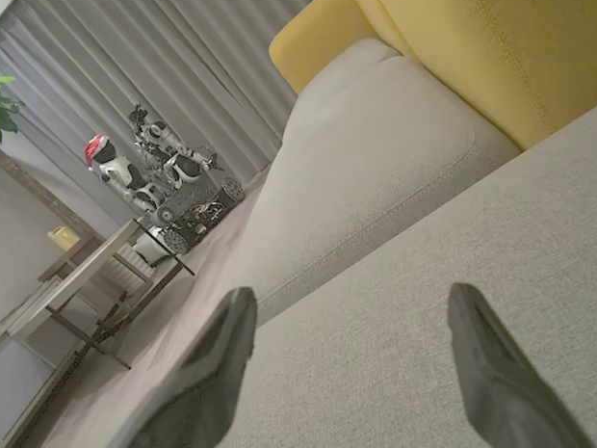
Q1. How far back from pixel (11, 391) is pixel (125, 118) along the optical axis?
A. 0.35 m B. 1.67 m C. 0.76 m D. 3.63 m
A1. B

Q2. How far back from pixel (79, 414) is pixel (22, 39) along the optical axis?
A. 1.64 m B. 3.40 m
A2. A

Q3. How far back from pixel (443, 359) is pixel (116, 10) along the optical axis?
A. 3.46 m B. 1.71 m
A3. A

